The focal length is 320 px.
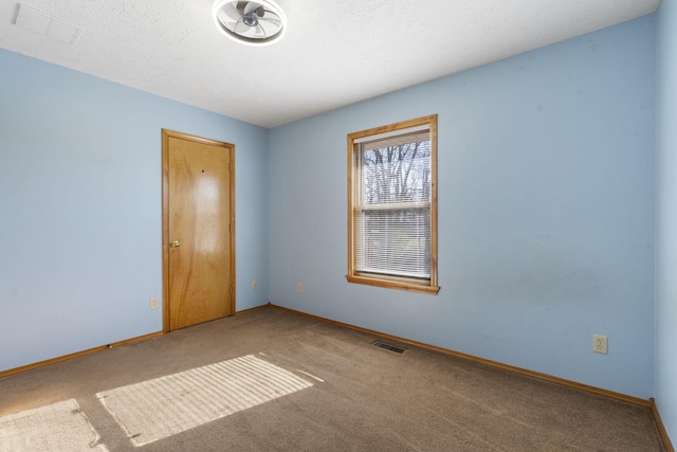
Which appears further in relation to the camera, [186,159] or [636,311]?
[186,159]

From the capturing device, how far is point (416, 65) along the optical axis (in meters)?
2.77

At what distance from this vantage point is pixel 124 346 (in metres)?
3.16

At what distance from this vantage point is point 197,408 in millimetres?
2098

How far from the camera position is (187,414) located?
79.7 inches

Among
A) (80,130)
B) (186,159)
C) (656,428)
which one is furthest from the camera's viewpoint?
(186,159)

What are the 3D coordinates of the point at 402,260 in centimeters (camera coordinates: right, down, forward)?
(68, 37, 336)

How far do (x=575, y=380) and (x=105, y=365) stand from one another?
3773mm

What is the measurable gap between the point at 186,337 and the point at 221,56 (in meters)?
2.82

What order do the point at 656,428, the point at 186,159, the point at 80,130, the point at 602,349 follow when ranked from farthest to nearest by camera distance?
the point at 186,159, the point at 80,130, the point at 602,349, the point at 656,428

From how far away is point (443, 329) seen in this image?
9.81 feet

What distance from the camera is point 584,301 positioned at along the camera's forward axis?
2307 millimetres

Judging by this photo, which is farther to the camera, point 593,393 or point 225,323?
point 225,323

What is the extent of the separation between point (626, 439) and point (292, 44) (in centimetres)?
333

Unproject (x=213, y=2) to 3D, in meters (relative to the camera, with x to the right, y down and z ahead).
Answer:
(-0.78, -1.39, 1.98)

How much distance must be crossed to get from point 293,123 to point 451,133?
227 cm

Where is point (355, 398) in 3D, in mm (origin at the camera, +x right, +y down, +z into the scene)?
(121, 1200, 2207)

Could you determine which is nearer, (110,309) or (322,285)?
(110,309)

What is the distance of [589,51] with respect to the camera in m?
2.30

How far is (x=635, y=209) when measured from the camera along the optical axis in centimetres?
213

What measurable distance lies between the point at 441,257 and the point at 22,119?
382cm

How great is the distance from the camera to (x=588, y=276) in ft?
7.52

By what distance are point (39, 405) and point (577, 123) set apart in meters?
4.23
